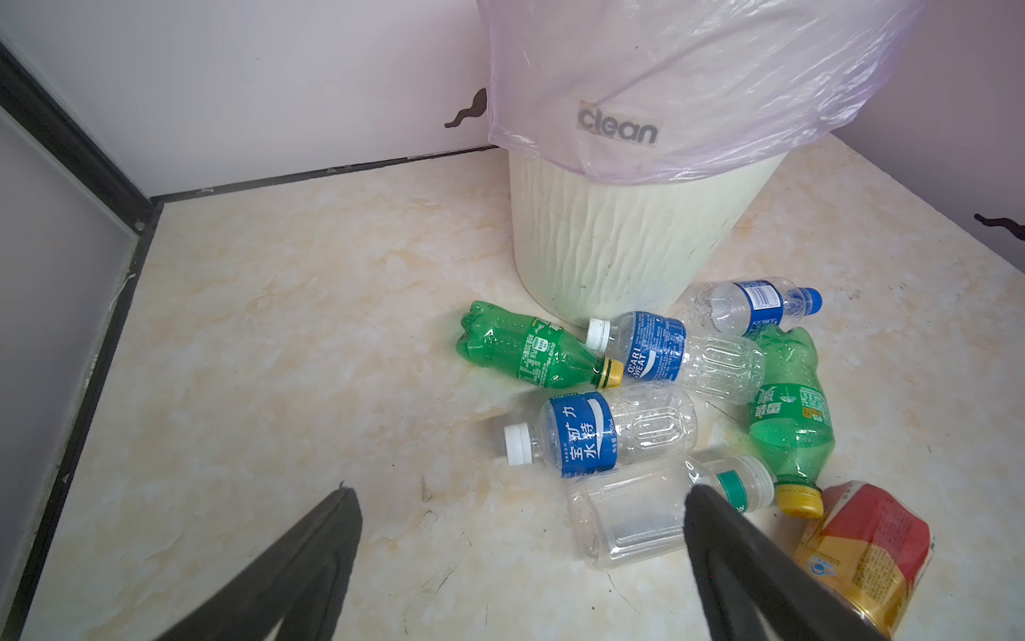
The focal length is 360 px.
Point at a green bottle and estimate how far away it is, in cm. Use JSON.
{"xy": [525, 345], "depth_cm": 33.0}
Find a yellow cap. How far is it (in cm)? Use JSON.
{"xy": [798, 499], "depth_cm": 28.5}
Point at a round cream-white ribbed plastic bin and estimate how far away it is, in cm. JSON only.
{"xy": [614, 248], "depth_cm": 29.7}
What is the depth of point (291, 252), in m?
0.457
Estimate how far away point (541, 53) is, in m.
0.204
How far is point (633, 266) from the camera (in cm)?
31.3
